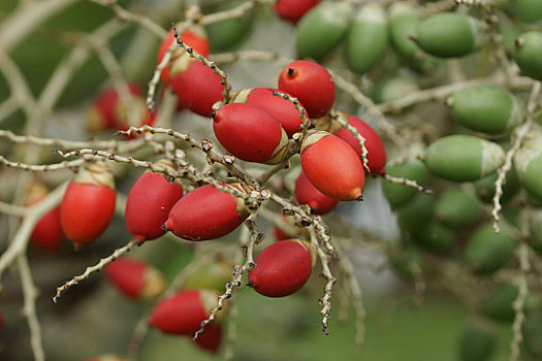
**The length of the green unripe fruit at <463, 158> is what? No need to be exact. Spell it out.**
three centimetres

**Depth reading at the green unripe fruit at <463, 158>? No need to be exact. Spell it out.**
thirty-four centimetres

